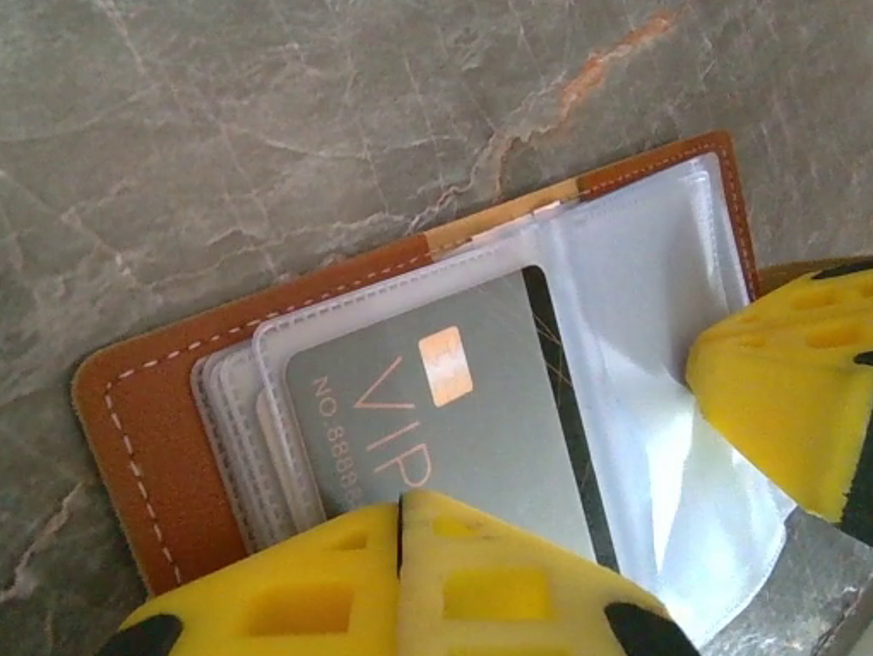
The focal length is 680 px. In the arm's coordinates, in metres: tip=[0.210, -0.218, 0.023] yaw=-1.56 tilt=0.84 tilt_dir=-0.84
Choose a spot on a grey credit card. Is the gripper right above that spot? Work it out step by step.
Grey credit card: at (445, 417)
Spot straight below the gripper: (349, 507)
Error right in the image ≈ 0.014 m
Error up in the image ≈ 0.013 m
Image right, in the arm's axes = (cos(yaw), sin(yaw)) = (cos(-1.56), sin(-1.56)) = (0.011, -1.000)
Image up, in the arm's axes = (-sin(yaw), cos(yaw)) = (1.000, 0.011)
Move = error right * image right + error up * image up = 0.014 * (0.011, -1.000) + 0.013 * (1.000, 0.011) = (0.013, -0.014) m
Target = tip + move = (0.210, -0.218) + (0.013, -0.014) = (0.223, -0.232) m
Length of the move = sqrt(0.013^2 + (-0.014)^2) = 0.019 m
Lined up (within 0.02 m)? 0.019 < 0.02, so yes
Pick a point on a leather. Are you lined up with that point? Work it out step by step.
Leather: at (156, 417)
Spot straight below the gripper: (349, 507)
Error right in the image ≈ -0.032 m
Error up in the image ≈ 0.017 m
Image right, in the arm's axes = (cos(yaw), sin(yaw)) = (cos(-1.56), sin(-1.56)) = (0.011, -1.000)
Image up, in the arm's axes = (-sin(yaw), cos(yaw)) = (1.000, 0.011)
Move = error right * image right + error up * image up = -0.032 * (0.011, -1.000) + 0.017 * (1.000, 0.011) = (0.017, 0.032) m
Target = tip + move = (0.210, -0.218) + (0.017, 0.032) = (0.227, -0.186) m
Length of the move = sqrt(0.017^2 + 0.032^2) = 0.036 m
Lined up (within 0.02 m)? 0.036 >= 0.02, so no
